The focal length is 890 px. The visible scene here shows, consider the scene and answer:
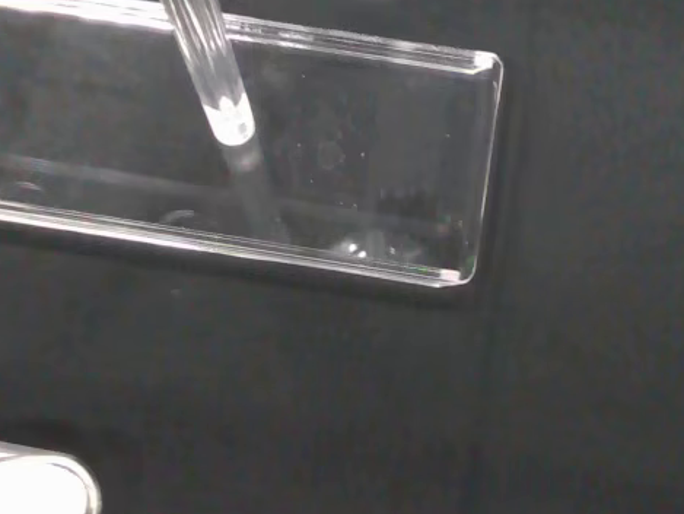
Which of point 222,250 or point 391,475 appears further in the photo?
point 222,250

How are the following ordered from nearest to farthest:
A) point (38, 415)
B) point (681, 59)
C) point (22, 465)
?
point (22, 465) < point (38, 415) < point (681, 59)

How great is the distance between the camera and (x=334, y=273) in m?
0.329

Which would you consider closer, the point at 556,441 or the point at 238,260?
the point at 556,441

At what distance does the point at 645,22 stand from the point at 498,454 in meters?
0.184

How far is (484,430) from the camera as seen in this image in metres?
0.310

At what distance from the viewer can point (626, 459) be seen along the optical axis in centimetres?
30.6

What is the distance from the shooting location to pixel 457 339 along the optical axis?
32.1cm

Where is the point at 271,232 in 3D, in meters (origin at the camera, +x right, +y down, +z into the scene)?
(-0.026, -0.009, 0.333)

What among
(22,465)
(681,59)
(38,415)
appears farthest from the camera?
(681,59)

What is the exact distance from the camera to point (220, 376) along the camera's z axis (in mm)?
319

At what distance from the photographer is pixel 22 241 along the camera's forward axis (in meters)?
0.337

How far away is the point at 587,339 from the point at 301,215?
0.376 ft

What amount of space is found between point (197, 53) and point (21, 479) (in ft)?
0.488

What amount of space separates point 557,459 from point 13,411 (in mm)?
190

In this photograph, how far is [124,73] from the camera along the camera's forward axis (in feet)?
1.166

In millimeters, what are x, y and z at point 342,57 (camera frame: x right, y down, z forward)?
(0, -79, 355)

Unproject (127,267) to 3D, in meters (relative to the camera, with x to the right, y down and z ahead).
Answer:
(-0.079, 0.004, 0.333)

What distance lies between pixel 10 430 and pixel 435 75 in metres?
0.203

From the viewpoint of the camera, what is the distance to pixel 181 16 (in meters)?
0.258

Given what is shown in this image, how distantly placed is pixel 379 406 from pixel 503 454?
46 mm

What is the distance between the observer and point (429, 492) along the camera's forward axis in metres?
0.305

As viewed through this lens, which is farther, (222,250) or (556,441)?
(222,250)
